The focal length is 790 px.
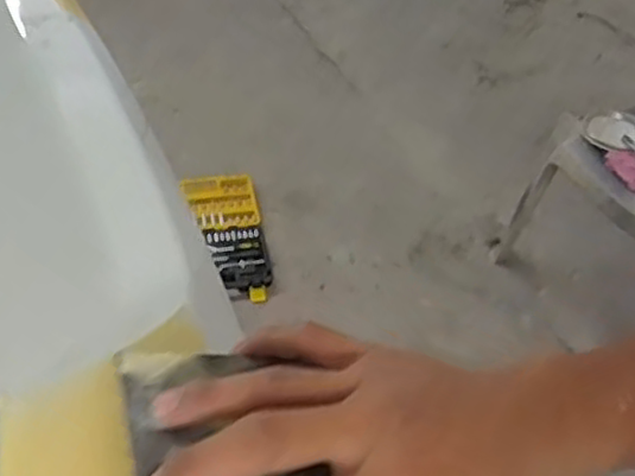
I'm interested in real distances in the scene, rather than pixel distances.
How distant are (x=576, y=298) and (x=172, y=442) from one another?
1739 millimetres

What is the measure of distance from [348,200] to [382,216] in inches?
4.18

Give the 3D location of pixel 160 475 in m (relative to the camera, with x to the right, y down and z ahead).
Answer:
(-0.057, 0.087, 0.294)

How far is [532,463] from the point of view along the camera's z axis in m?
0.32

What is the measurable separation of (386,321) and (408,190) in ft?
1.48

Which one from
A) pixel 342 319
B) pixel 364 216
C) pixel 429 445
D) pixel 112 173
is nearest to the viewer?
pixel 429 445

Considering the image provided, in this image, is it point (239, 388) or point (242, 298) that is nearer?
point (239, 388)

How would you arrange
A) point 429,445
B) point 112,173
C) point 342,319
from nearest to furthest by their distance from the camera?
point 429,445 < point 112,173 < point 342,319

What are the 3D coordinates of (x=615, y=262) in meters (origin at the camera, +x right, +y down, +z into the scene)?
(0.794, 0.064, 2.120)

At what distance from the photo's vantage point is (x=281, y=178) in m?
2.43

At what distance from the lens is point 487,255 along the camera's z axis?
2086 millimetres

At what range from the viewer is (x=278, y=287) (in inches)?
77.82

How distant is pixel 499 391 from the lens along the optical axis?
1.108 feet

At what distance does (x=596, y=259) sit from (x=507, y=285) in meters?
0.28

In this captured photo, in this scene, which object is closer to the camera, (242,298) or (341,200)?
(242,298)

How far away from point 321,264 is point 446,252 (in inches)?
14.77

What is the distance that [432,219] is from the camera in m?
2.18

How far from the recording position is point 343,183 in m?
2.19

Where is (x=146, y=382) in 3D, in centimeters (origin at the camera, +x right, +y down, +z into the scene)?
(-7.2, 6.1, 33.6)

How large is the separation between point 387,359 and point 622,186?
4.774 ft

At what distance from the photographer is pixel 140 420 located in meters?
0.32

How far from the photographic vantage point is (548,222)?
7.235 feet

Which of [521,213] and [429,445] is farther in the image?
[521,213]
